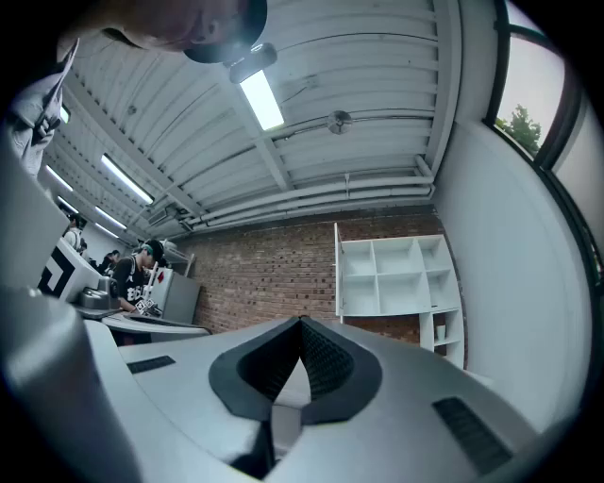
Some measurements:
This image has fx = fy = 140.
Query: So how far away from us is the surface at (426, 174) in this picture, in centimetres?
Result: 120.0 centimetres, roughly.
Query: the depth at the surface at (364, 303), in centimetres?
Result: The surface at (364, 303) sits about 120.0 centimetres away.
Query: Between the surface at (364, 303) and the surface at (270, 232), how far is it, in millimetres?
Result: ~1506 millimetres
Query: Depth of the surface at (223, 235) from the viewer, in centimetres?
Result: The depth is 233.7 centimetres.
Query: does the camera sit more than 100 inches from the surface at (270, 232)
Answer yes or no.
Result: no
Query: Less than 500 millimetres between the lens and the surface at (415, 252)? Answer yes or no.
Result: no
